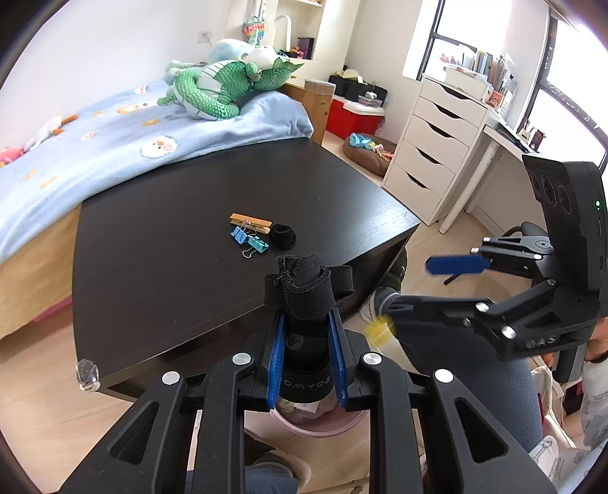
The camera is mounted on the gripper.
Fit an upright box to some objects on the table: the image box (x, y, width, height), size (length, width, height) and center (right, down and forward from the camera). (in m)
1. black hair tie: [269, 224, 27, 26]; [0.035, 0.029, 0.019]; [-0.028, -0.014, 0.317] m

